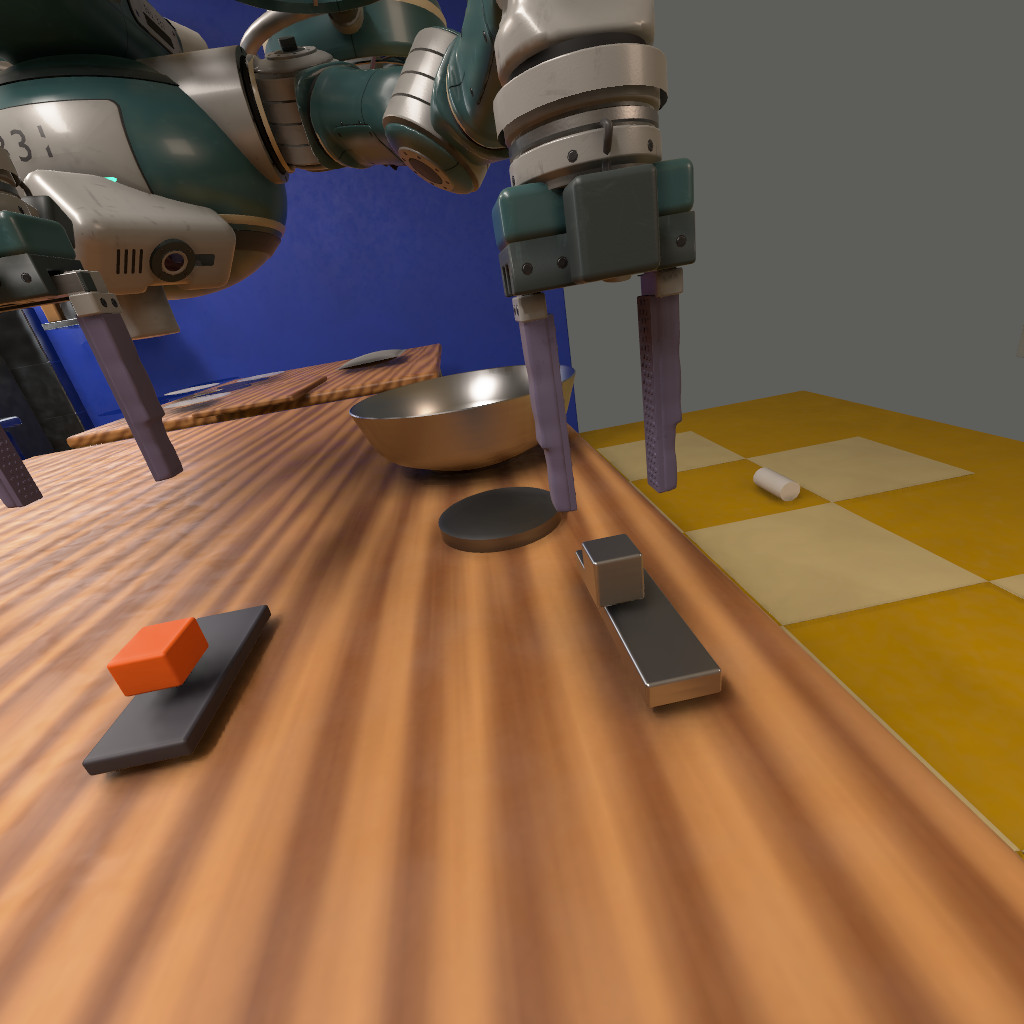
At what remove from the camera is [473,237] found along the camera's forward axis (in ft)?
9.557

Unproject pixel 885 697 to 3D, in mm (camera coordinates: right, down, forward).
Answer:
(960, 477, 1256)

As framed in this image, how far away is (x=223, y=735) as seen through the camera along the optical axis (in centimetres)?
25.6

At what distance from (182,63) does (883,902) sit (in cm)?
74.1

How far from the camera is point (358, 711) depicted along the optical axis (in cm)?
25.6

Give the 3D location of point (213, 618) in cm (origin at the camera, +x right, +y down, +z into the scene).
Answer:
(-20.6, 7.4, 33.8)

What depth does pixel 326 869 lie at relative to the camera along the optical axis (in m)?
0.184

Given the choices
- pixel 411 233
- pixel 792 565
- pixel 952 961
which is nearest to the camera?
pixel 952 961

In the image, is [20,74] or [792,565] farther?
[792,565]

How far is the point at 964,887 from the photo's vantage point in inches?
5.85

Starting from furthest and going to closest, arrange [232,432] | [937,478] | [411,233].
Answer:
1. [411,233]
2. [937,478]
3. [232,432]

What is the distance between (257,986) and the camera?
154 millimetres

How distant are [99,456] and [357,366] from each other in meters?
1.071

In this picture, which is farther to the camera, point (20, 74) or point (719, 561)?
point (719, 561)

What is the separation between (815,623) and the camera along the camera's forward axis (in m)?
1.540

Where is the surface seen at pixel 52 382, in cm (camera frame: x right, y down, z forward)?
(-268.4, -75.6, 285.3)

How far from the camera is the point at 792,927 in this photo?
0.146 meters

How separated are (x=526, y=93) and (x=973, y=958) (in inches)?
11.99

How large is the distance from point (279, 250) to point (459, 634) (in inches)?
127.85

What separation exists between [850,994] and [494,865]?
107 mm

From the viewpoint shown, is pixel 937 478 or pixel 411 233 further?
pixel 411 233

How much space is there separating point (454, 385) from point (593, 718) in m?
0.594

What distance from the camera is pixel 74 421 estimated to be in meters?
2.948
